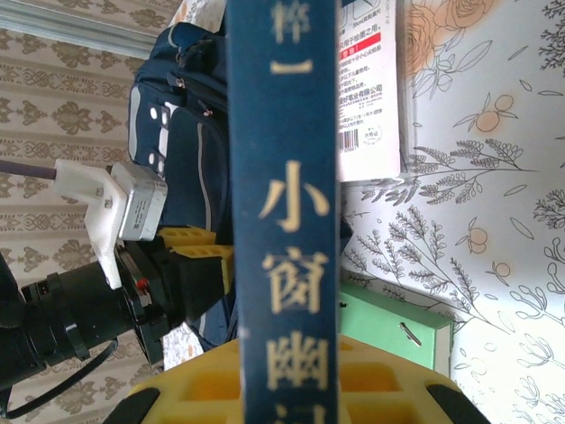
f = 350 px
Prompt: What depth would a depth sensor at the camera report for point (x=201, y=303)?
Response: Approx. 271 mm

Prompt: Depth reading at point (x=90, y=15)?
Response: Approx. 699 mm

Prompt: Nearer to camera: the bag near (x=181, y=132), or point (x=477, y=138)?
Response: Point (x=477, y=138)

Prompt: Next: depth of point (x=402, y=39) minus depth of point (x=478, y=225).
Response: Approx. 37 mm

